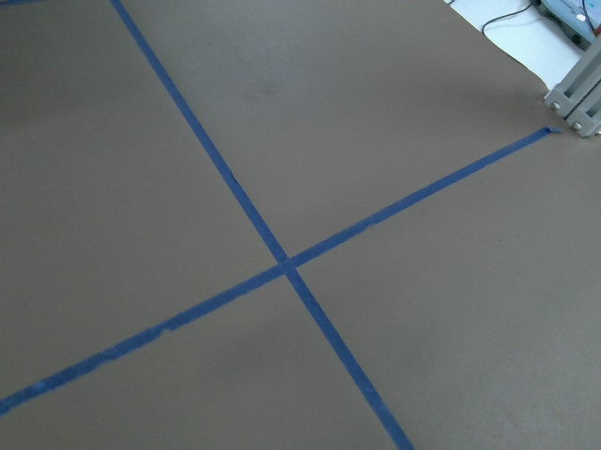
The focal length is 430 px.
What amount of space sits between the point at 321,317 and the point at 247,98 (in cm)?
23.5

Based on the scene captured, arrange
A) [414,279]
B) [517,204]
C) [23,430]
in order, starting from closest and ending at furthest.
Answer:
1. [23,430]
2. [414,279]
3. [517,204]

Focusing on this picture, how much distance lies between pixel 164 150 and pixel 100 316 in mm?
156

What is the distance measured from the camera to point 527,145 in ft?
1.524

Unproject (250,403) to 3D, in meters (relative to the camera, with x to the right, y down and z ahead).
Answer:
(-0.034, 0.120, 0.290)

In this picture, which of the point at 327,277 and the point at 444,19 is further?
the point at 444,19

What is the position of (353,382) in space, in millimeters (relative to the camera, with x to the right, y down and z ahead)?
(37, 113, 308)

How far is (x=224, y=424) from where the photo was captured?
0.281m

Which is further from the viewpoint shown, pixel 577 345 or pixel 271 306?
pixel 577 345

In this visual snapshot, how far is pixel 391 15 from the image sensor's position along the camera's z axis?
0.552 meters

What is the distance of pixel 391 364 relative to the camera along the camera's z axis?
319mm

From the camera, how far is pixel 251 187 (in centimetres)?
38.1

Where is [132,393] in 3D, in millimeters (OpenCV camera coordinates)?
(-110, 111, 282)

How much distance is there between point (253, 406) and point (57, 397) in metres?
0.123

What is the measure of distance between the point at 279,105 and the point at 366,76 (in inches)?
4.47

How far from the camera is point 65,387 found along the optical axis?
0.277 metres

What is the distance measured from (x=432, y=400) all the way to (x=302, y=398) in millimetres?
94

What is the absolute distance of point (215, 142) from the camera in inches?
15.79

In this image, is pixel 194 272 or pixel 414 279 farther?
pixel 414 279

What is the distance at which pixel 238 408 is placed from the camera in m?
0.287

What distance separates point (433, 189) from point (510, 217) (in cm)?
7.7

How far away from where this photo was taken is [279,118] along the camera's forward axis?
42.9 centimetres

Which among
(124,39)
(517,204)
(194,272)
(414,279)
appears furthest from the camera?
(124,39)
